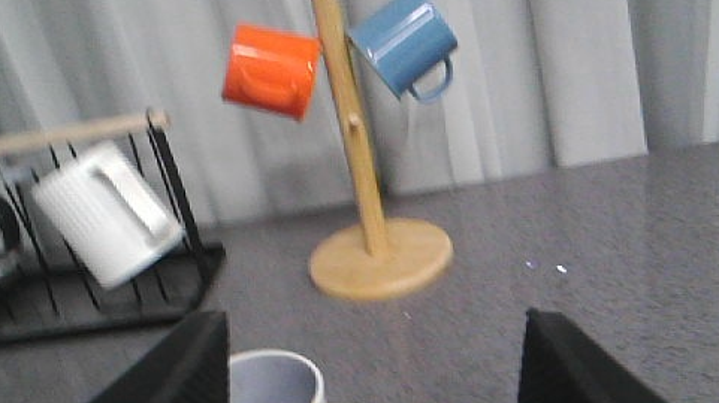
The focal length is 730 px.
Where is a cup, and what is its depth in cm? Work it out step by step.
Pixel: (96, 197)
Edges: (68, 162), (148, 265)
Span in pixels = √((148 - 68)² + (265 - 162)²) = 130 px
Real span ≈ 10.5 cm
Distance = focal length × real span / span in pixels = 730 × 10.5 / 130 = 59.0 cm
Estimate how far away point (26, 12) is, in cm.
77.7
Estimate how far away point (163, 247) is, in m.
0.62
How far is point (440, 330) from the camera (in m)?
0.57
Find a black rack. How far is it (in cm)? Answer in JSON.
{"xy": [50, 300], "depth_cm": 72.7}
